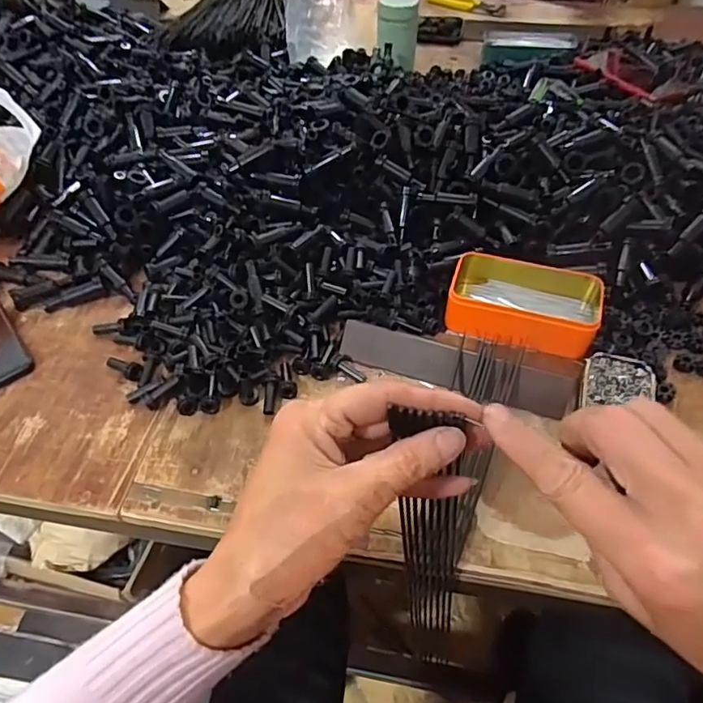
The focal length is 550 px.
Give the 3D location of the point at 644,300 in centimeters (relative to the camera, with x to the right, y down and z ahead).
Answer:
(29.8, -5.2, 55.7)

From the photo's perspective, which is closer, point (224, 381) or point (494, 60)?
point (224, 381)

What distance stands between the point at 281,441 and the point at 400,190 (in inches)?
17.84

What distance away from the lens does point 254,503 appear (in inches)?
9.30

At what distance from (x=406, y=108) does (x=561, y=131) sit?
185mm

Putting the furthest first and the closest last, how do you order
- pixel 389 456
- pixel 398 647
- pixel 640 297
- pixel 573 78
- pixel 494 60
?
pixel 398 647
pixel 494 60
pixel 573 78
pixel 640 297
pixel 389 456

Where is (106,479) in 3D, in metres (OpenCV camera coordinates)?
(-0.210, 0.109, 0.465)

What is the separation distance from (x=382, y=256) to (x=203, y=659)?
44.2 cm

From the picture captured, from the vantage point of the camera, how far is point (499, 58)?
2.876 feet

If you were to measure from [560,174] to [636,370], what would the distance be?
250mm

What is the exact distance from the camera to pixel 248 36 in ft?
2.923

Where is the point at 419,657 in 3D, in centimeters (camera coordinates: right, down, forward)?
(12.5, 56.6, 100.6)

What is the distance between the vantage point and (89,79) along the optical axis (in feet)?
2.562

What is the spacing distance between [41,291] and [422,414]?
50.2cm

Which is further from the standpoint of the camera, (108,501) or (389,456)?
(108,501)

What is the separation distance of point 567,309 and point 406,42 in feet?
1.743

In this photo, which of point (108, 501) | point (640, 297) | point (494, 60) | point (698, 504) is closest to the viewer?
point (698, 504)

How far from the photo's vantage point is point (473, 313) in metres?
0.558

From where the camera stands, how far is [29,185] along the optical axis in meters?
0.673

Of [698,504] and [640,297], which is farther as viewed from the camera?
[640,297]

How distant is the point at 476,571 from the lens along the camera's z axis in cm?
41.6

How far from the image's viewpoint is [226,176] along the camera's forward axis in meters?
0.634

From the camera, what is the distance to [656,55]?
0.836 meters
